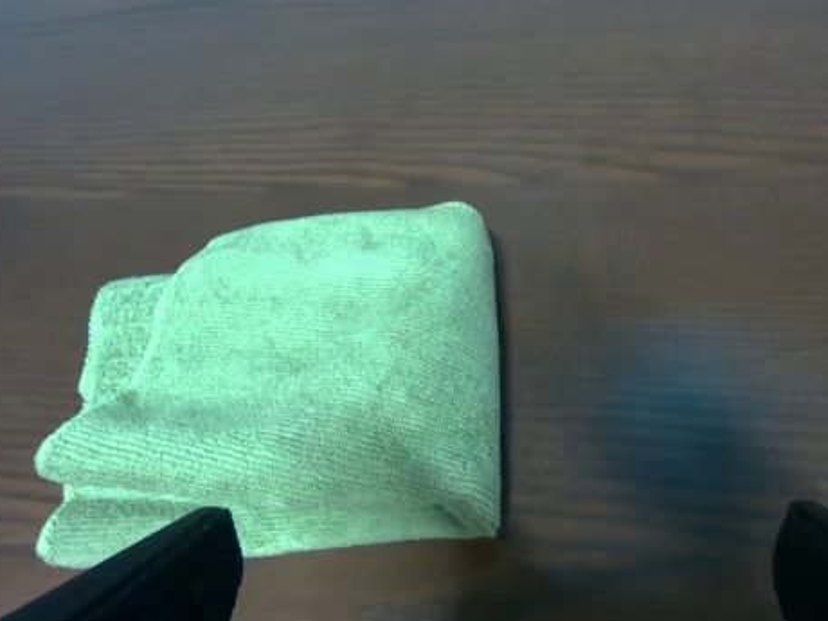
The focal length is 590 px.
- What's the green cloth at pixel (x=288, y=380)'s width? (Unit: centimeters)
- My estimate is 14.7 centimeters.
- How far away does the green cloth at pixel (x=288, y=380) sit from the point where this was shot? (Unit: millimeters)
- Depth: 193 millimeters.
